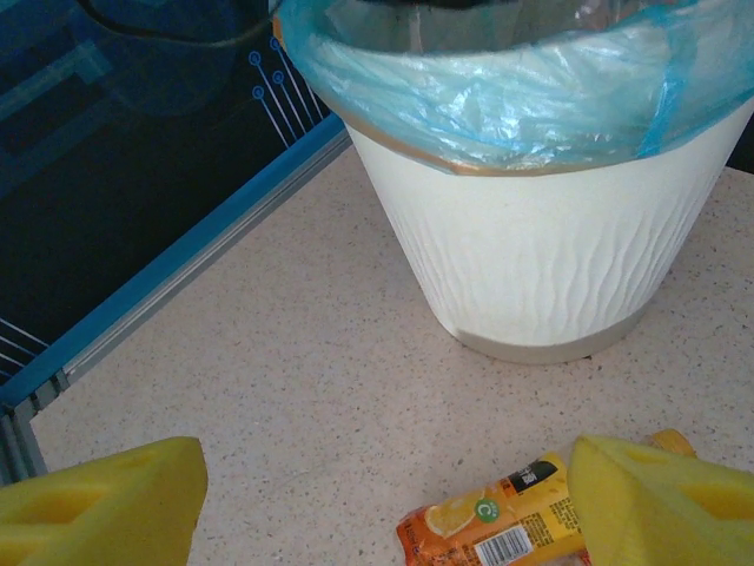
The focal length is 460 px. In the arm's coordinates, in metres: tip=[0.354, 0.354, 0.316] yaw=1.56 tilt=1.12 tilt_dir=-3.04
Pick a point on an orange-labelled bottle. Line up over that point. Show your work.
Orange-labelled bottle: pixel (489, 531)
Going straight down, the gripper lands: below the image
Error right in the image ≈ 0.009 m
Error up in the image ≈ 0.024 m
Image right, in the arm's axes = (cos(yaw), sin(yaw)) = (cos(1.56), sin(1.56)) = (0.011, 1.000)
Image up, in the arm's axes = (-sin(yaw), cos(yaw)) = (-1.000, 0.011)
Move = error right · image right + error up · image up = 0.009 · (0.011, 1.000) + 0.024 · (-1.000, 0.011) = (-0.024, 0.009) m
Target = tip + move = (0.354, 0.354) + (-0.024, 0.009) = (0.330, 0.363) m
Distance to move = √((-0.024)² + 0.009²) = 0.026 m
Lined up before moving (within 0.02 m)? 0.026 ≥ 0.02, so no
